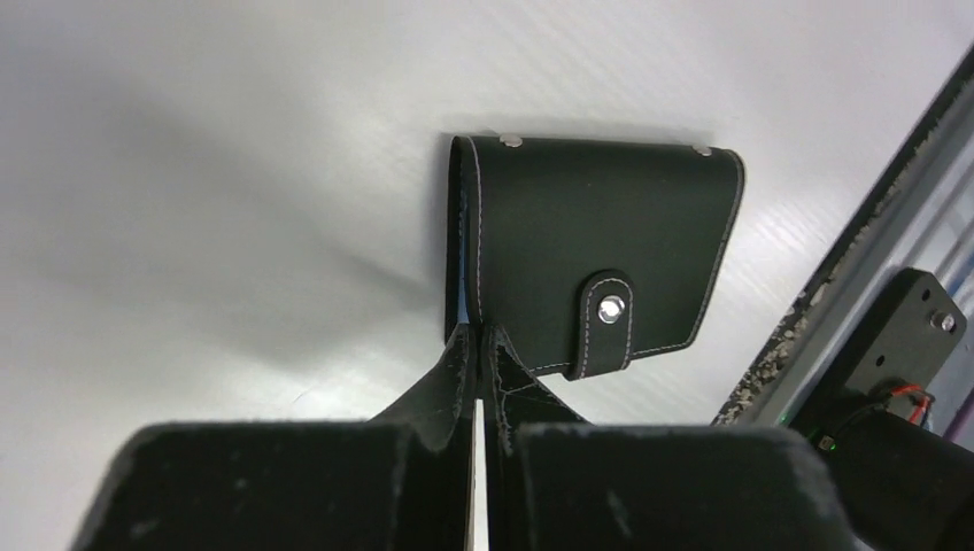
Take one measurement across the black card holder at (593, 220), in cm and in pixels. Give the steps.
Actual span ~ 7.7 cm
Edges: (586, 375), (598, 141)
Apparent span = sqrt((598 - 586)**2 + (375 - 141)**2) = 234 px
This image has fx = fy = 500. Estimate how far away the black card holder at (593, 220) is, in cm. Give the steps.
Distance from the camera = focal length * actual span / apparent span = 500 * 7.7 / 234 = 16.5 cm
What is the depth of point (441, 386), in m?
0.095
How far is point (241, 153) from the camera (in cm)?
13.2
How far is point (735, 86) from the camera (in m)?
0.183
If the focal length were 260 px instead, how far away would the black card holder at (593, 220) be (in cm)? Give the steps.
Distance from the camera = focal length * actual span / apparent span = 260 * 7.7 / 234 = 8.6 cm
